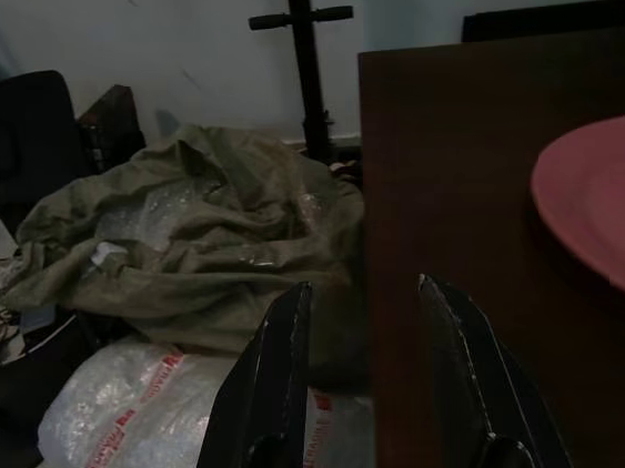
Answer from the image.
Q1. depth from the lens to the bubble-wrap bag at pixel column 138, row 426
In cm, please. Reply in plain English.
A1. From the lens, the bubble-wrap bag at pixel column 138, row 426 is about 76 centimetres away.

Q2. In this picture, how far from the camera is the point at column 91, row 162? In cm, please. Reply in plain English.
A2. The point at column 91, row 162 has a depth from the camera of 131 centimetres.

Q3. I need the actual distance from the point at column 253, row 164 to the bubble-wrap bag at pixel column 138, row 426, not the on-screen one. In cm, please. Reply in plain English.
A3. As the crow flies, the point at column 253, row 164 to the bubble-wrap bag at pixel column 138, row 426 is 55 centimetres.

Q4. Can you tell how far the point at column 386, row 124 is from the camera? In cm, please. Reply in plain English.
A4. The point at column 386, row 124 appears at a camera distance of 46 centimetres.

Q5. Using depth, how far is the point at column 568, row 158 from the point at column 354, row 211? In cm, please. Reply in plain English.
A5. distance from the point at column 568, row 158 to the point at column 354, row 211 is roughly 58 centimetres

